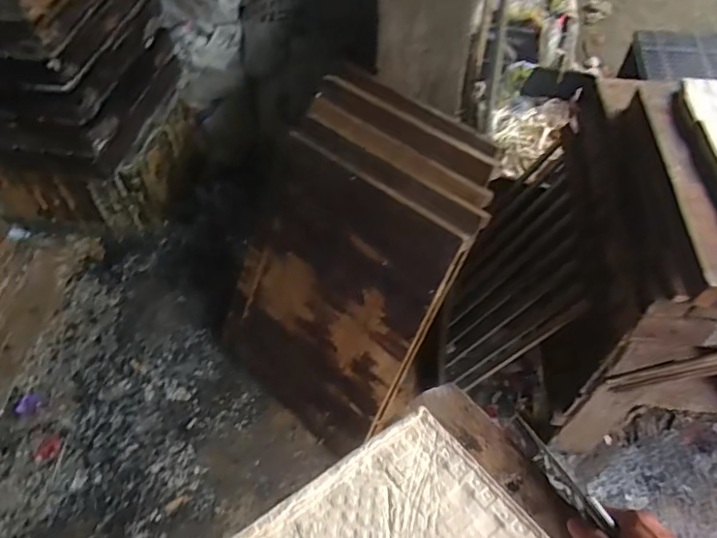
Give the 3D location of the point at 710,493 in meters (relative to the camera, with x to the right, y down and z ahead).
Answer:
(0.834, 0.530, 1.290)

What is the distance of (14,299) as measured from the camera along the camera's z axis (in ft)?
5.264

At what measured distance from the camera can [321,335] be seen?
126.9 cm

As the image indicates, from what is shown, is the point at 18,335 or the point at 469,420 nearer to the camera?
the point at 469,420

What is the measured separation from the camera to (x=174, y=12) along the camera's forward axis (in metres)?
1.969

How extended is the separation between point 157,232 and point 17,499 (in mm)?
829

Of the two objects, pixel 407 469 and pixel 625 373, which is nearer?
pixel 407 469

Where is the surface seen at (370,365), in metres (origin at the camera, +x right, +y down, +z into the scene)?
(0.025, 0.212, 1.200)

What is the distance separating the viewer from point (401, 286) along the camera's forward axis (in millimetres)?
1126

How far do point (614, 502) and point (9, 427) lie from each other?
5.004 feet

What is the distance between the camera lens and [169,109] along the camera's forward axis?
1.743 m

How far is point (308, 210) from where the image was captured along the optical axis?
1.229 metres

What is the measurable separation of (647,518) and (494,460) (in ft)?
0.486

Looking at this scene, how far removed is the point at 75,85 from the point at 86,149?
0.157 metres

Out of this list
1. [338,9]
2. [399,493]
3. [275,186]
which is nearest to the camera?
[399,493]

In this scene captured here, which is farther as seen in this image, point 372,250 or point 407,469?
point 372,250

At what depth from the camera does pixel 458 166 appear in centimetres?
115.1

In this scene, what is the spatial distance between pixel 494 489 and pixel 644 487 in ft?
3.242

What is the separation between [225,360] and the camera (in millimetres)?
1510

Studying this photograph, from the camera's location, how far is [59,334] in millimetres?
1583

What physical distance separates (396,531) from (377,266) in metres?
0.679

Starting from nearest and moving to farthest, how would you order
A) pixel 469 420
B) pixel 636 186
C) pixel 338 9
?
1. pixel 469 420
2. pixel 636 186
3. pixel 338 9

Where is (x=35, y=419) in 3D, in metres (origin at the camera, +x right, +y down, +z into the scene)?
(-0.852, 0.397, 1.432)
